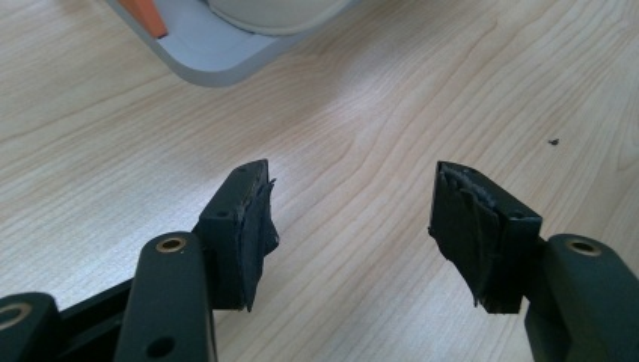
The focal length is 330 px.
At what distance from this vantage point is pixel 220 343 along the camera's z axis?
0.126 m

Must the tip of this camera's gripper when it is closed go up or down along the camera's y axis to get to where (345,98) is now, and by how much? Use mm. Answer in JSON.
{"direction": "up", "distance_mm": 47}

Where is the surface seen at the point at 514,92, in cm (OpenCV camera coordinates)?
(12.9, -5.8, 21.4)

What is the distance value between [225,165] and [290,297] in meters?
0.066

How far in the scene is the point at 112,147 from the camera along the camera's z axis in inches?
5.52

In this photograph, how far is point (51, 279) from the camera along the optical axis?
0.120m

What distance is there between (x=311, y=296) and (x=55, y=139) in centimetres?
12.6

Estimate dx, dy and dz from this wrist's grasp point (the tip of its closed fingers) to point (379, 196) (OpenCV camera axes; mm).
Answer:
(20, 6, 53)

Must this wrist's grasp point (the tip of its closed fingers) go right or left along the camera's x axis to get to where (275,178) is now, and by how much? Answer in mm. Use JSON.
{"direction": "left", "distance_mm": 31}

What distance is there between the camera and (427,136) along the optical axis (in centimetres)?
18.4

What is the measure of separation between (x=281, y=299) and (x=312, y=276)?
0.054 feet

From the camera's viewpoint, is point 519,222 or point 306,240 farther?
point 306,240

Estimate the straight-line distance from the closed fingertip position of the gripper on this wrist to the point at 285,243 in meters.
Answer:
0.049

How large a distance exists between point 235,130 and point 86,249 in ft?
0.255

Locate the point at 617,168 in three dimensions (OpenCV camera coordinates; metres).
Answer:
(0.198, -0.009, 0.216)

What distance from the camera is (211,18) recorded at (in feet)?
0.533

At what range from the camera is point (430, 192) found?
173mm

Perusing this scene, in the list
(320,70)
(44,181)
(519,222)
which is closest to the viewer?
(519,222)

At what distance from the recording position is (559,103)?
22.3 cm

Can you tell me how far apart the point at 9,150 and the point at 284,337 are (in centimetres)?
13.3

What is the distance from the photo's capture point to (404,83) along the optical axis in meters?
0.193

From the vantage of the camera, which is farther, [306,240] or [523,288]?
[306,240]

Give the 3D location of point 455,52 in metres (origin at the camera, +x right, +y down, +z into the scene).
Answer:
(0.089, -0.084, 0.213)

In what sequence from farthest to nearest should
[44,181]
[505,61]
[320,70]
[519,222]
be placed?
[505,61] → [320,70] → [44,181] → [519,222]

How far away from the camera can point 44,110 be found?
0.452 ft

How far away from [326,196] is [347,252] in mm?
28

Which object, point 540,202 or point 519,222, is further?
point 540,202
